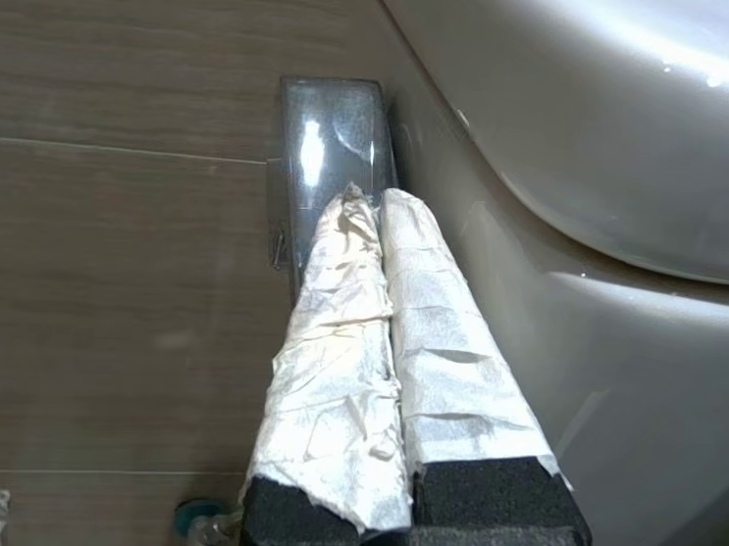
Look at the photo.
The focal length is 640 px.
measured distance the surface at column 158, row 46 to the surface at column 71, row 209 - 12 centimetres
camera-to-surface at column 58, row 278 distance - 40 centimetres
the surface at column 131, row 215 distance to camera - 37 centimetres
